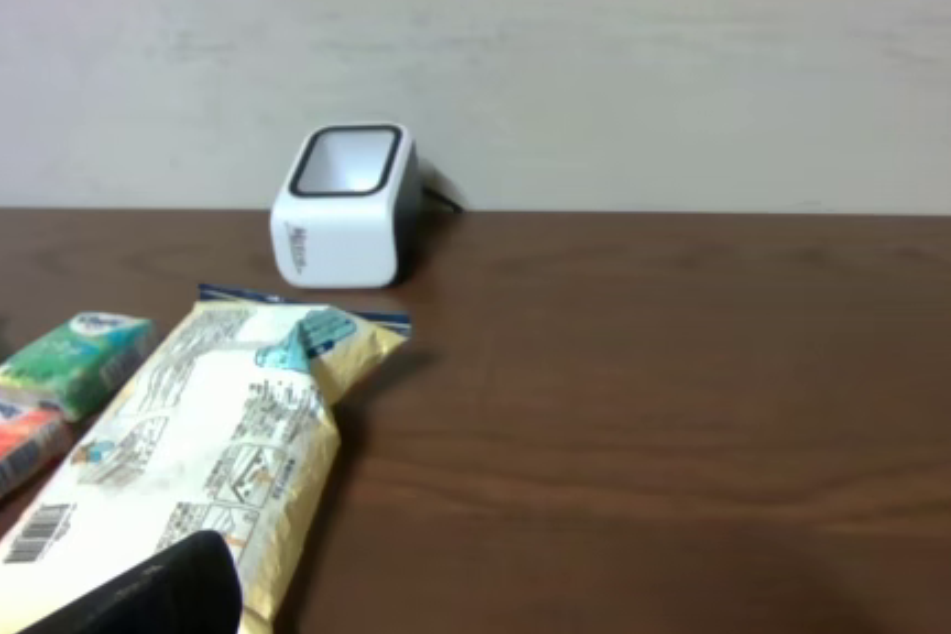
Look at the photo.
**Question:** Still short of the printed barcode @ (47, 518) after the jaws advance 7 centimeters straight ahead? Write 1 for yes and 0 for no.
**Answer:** 1

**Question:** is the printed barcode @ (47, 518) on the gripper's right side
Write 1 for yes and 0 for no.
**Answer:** 0

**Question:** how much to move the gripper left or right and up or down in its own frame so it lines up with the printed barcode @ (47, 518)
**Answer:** left 21.6 centimeters and down 11.6 centimeters

